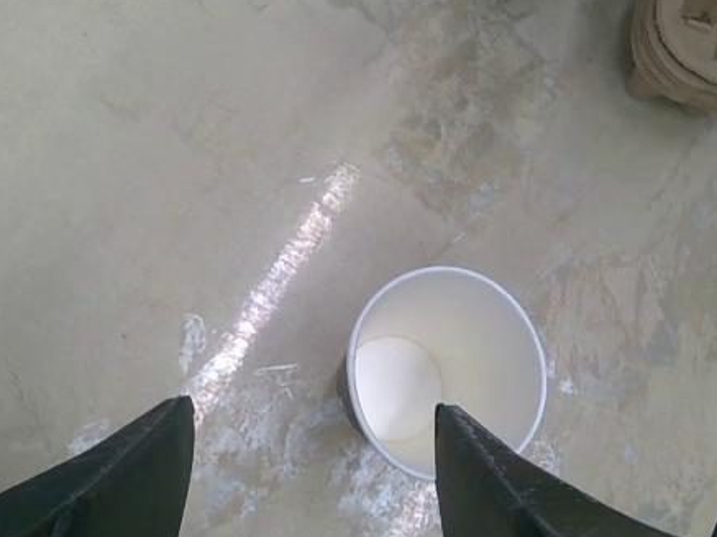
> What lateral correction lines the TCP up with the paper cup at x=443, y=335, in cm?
right by 6.2
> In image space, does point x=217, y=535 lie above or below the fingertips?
below
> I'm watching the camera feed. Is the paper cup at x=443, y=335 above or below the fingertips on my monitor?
above
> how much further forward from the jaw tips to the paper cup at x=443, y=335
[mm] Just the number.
142
